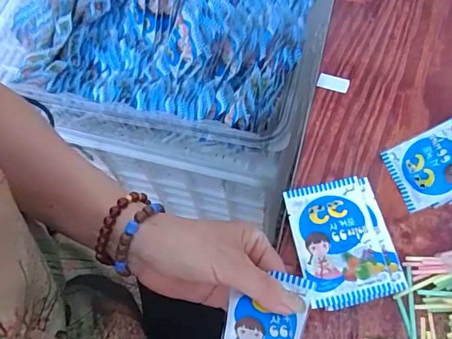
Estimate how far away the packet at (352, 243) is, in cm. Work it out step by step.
Edge pixels: (327, 182), (360, 304)
True span ≈ 11.0 cm
Span in the image = √((360 - 327)² + (304 - 182)²) = 126 px
Focal length ≈ 430 px
Distance = focal length · true span / span in the image = 430 · 11.0 / 126 = 37.5 cm
